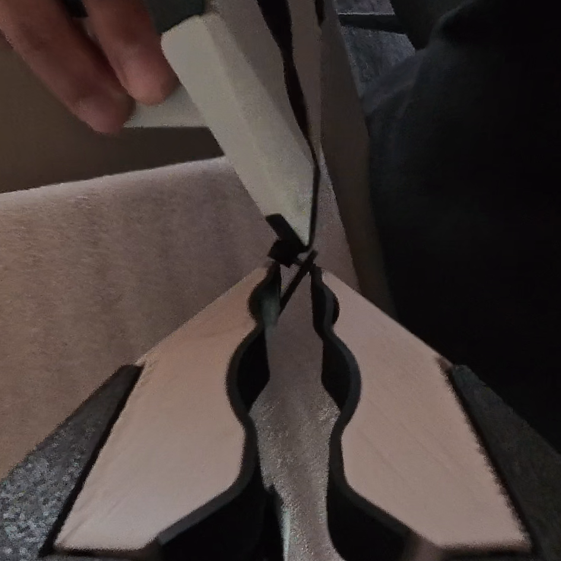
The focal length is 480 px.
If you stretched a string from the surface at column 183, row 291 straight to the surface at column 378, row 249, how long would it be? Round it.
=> 12 cm
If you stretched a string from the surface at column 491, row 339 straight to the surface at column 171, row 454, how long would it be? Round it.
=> 19 cm
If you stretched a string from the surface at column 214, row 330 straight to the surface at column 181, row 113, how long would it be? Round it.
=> 6 cm
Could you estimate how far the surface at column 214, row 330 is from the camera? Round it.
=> 11 cm
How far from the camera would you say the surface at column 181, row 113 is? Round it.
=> 13 cm
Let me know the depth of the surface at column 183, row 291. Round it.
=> 26 cm
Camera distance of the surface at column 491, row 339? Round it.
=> 23 cm
